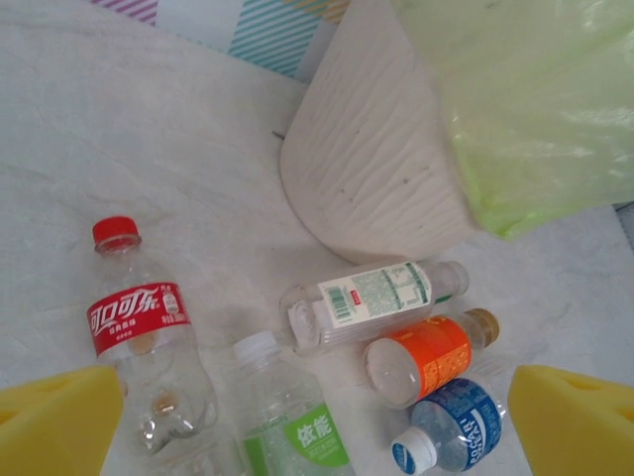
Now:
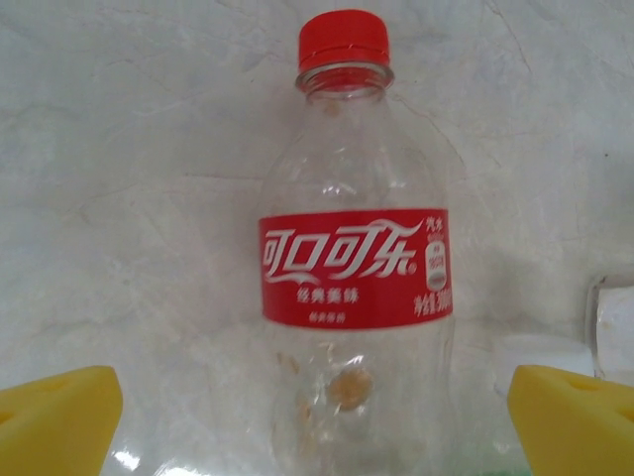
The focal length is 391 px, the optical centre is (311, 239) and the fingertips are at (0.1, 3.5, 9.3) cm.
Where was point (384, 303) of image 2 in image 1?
[147, 321]
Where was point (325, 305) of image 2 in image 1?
[122, 330]
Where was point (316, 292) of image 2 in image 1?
[117, 326]
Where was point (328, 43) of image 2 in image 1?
[105, 231]
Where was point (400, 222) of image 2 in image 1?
[148, 288]
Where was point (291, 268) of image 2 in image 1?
[104, 322]
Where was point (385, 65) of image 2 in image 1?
[136, 234]
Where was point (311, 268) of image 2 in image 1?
[113, 317]
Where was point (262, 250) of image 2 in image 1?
[90, 324]
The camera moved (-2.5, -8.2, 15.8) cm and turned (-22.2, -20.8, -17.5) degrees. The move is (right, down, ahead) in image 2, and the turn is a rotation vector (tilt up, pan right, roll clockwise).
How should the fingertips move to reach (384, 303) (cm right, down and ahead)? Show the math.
In image 1: (147, 321)
Lens distortion: small
Corrected for the turn = (147, 321) rotated by (22.2, 20.8, 17.5) degrees = (303, 139)
Disparity in y = 139 - 303 = -164 px
Pixels from centre = 139 - 239 = -100 px
Depth = (focal length · move down - pixels from centre · move ahead) / disparity = (391 · (-8.2) - (-100) · 15.8) / (-164) = (-3206.2 - (-1580)) / (-164) = -1626.2 / (-164) = 9.9 cm
Right of the camera = (x - centre x) · depth / focal length = (384 - 311) · 9.9 / 391 = 1.8 cm
Down from the camera = (y - centre y) · depth / focal length = (303 - 239) · 9.9 / 391 = 1.6 cm
Offset = (right, down, depth) - fingertips = (1.8, 1.6, 9.9) - (0.1, 3.5, 9.3) = (1.7, -1.9, 0.6) cm
Would the fingertips close on that exact spot? maybe
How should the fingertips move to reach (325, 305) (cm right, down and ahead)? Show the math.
In image 1: (122, 330)
Lens distortion: small
Corrected for the turn = (122, 330) rotated by (22.2, 20.8, 17.5) degrees = (281, 141)
Disparity in y = 141 - 305 = -164 px
Pixels from centre = 141 - 239 = -98 px
Depth = (focal length · move down - pixels from centre · move ahead) / disparity = (391 · (-8.2) - (-98) · 15.8) / (-164) = (-3206.2 - (-1548.4)) / (-164) = -1657.8 / (-164) = 10.1 cm
Right of the camera = (x - centre x) · depth / focal length = (325 - 311) · 10.1 / 391 = 0.4 cm
Down from the camera = (y - centre y) · depth / focal length = (305 - 239) · 10.1 / 391 = 1.7 cm
Offset = (right, down, depth) - fingertips = (0.4, 1.7, 10.1) - (0.1, 3.5, 9.3) = (0.3, -1.8, 0.8) cm
Would the fingertips close on that exact spot? no
